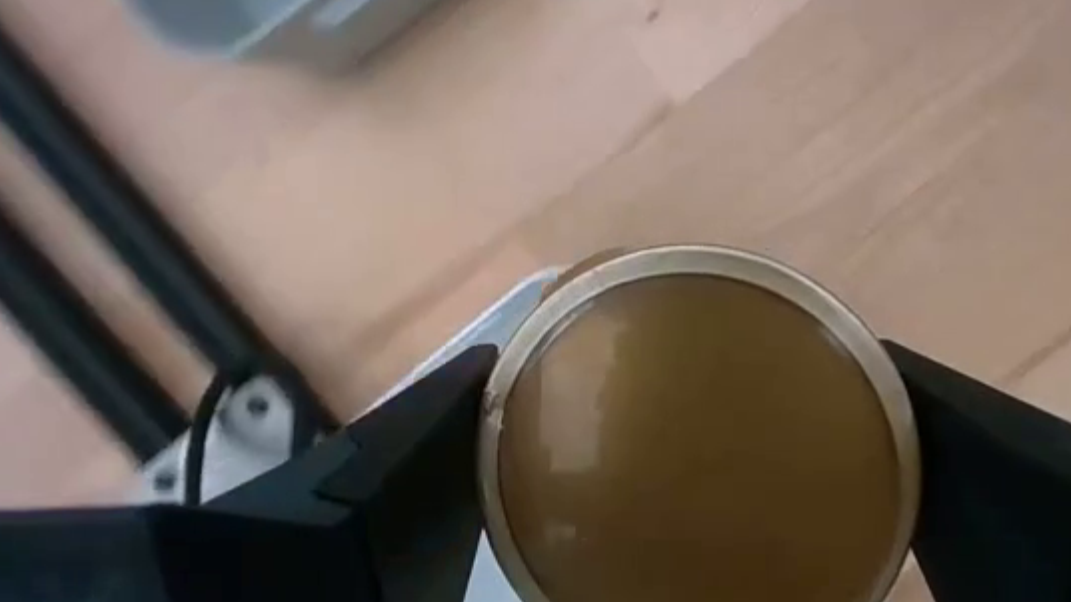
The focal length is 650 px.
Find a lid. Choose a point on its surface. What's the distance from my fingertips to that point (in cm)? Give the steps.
Where the fingertips would meet: pixel (670, 377), depth: about 11.0 cm
Lid: pixel (700, 485), depth: about 8.4 cm
Ahead = object depth - fingertip depth = 8.4 - 11.0 = -2.6 cm
Right of the fingertips: about 0.2 cm
Down from the fingertips: about 0.9 cm
Total distance = sqrt(ahead^2 + right^2 + down^2) = sqrt((-2.6)^2 + 0.2^2 + 0.9^2) = 2.8 cm
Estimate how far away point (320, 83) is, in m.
0.282
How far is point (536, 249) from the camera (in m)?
0.289
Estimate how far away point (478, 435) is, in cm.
9.0
